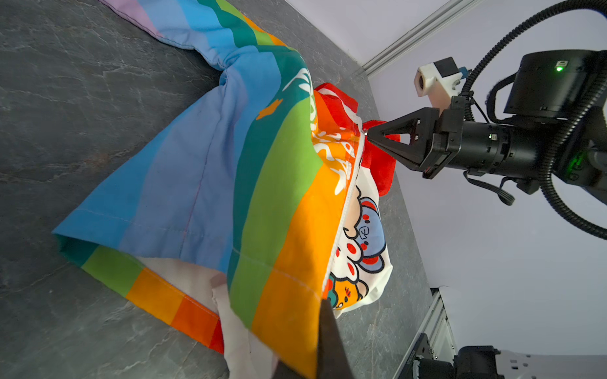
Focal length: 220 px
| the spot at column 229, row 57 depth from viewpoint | 0.25 metres |
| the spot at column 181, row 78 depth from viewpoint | 0.24 metres |
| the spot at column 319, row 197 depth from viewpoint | 0.10 metres |
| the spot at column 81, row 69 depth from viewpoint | 0.18 metres |
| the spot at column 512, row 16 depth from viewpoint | 0.56 metres |
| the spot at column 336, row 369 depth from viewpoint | 0.06 metres |
